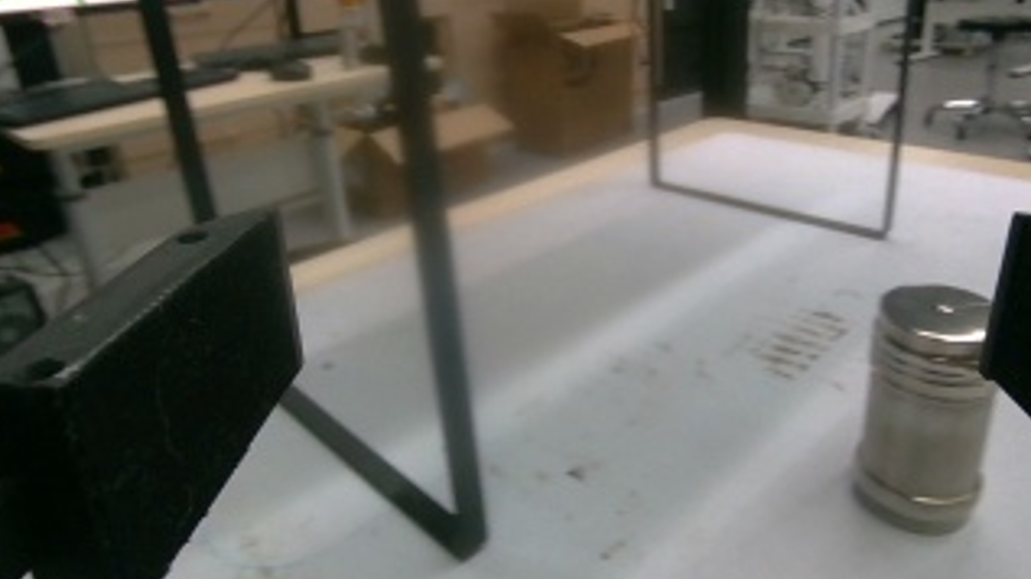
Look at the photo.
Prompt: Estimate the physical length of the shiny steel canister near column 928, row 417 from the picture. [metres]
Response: 0.084

